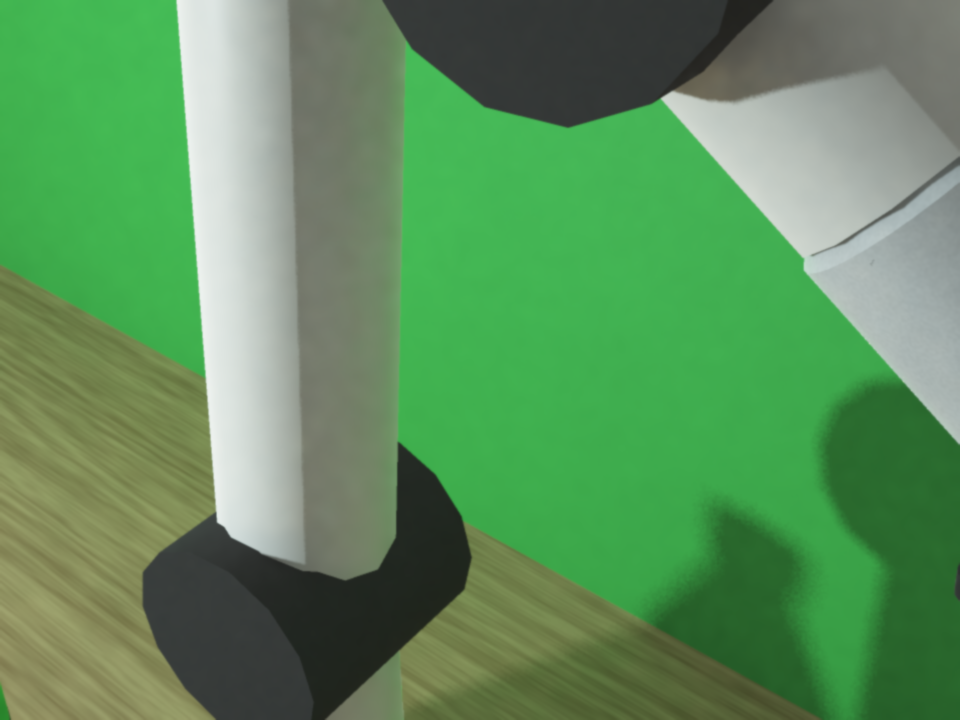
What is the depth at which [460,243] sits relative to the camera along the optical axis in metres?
0.703

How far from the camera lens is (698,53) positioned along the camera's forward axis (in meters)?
0.203

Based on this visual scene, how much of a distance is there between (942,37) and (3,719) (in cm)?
43.4

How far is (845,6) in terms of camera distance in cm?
21.0

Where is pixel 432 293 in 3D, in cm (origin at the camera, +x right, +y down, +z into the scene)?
(-2.5, -3.5, 73.5)

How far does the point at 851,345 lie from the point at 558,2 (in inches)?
15.08

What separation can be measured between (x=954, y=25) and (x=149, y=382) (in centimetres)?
78.2

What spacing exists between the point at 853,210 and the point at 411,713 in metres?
0.504

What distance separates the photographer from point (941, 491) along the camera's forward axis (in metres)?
0.566

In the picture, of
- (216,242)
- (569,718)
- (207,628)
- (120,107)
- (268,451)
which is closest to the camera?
(216,242)

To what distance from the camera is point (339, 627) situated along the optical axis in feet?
1.383

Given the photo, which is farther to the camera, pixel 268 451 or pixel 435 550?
pixel 435 550

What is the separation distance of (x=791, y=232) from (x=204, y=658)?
0.911 feet

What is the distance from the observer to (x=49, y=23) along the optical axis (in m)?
0.881

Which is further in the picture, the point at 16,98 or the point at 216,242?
the point at 16,98

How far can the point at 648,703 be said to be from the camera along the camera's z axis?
0.680 m

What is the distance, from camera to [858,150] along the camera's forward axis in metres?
0.216

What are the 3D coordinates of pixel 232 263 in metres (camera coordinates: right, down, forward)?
(-0.065, -0.025, 0.364)

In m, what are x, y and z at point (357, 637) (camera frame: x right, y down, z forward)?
(-0.038, 0.086, 0.428)

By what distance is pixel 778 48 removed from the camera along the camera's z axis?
0.214m

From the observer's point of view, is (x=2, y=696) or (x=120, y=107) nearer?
(x=2, y=696)

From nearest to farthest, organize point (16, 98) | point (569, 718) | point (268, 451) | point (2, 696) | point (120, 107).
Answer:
point (268, 451) < point (2, 696) < point (569, 718) < point (120, 107) < point (16, 98)

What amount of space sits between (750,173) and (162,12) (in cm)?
62.8
